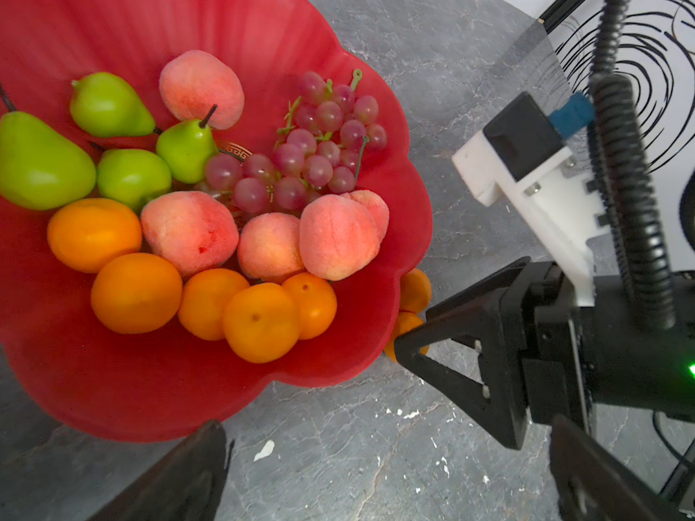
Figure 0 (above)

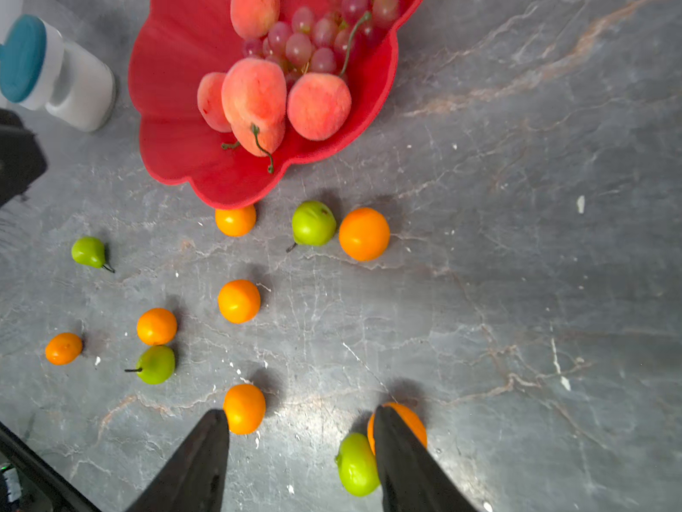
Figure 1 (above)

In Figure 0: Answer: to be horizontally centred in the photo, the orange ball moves right.
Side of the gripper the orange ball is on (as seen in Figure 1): left
